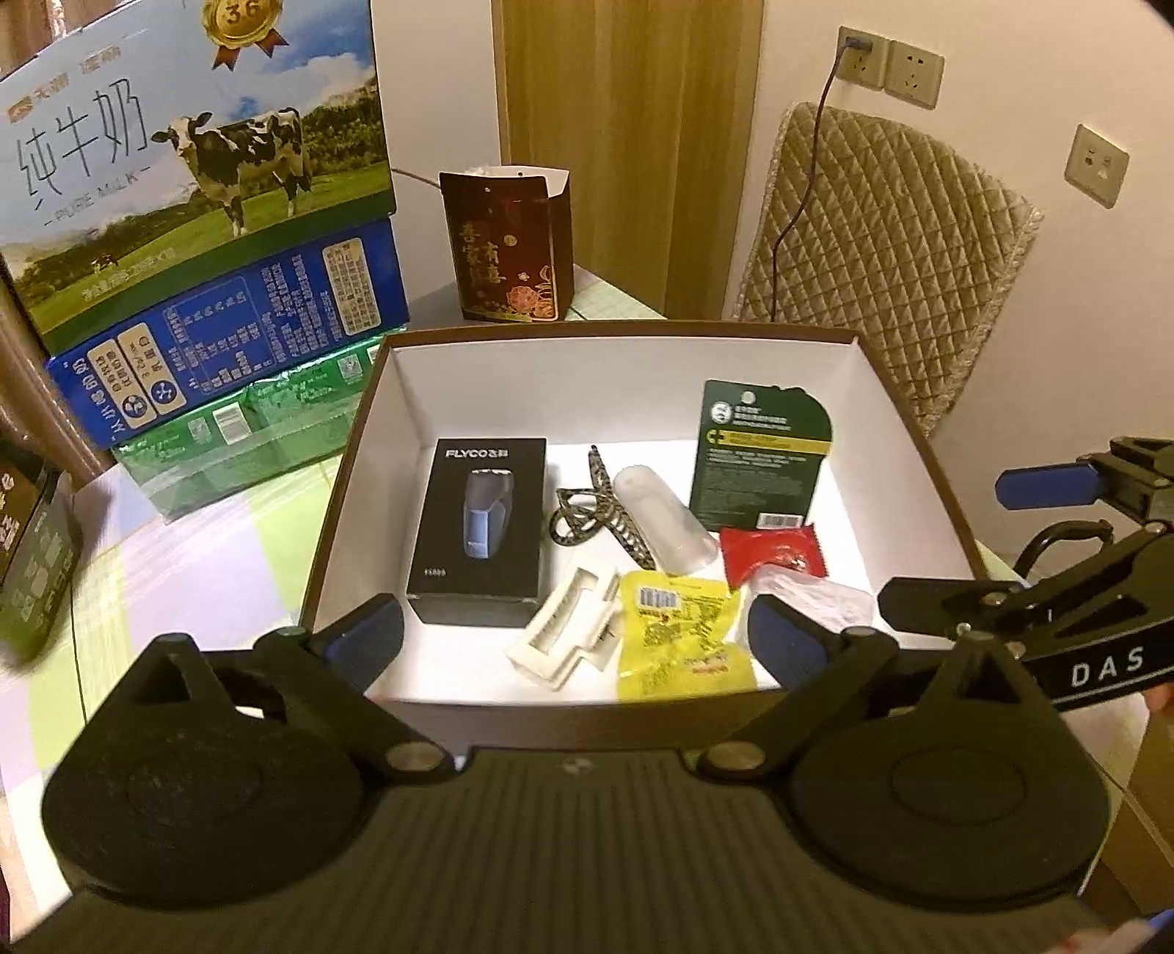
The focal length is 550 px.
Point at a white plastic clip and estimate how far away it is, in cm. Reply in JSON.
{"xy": [569, 630], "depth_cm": 32.6}
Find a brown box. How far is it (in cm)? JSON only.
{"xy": [507, 216], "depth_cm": 44.3}
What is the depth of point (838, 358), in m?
0.374
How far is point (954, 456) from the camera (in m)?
0.802
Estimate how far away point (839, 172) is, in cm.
66.9
